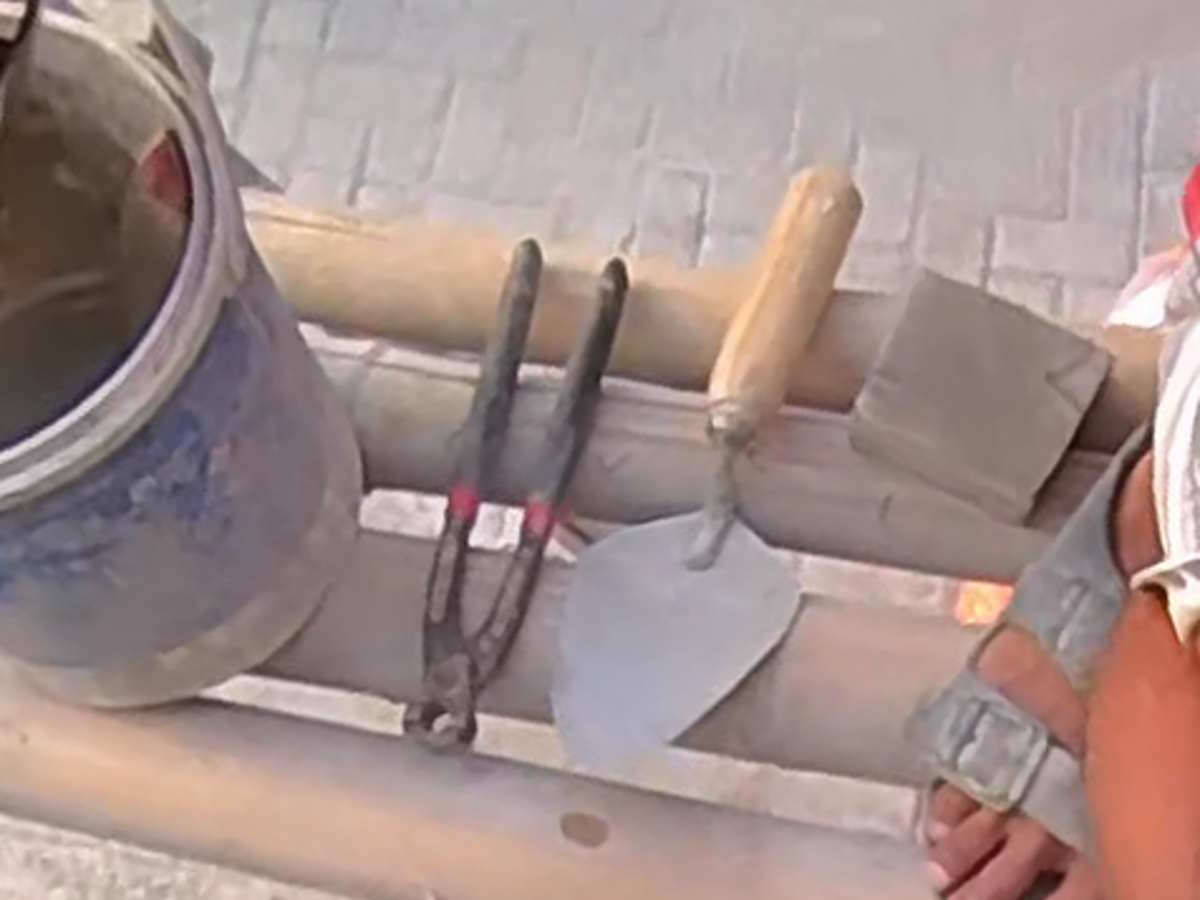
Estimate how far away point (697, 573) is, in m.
0.627
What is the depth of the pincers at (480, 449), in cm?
68.2
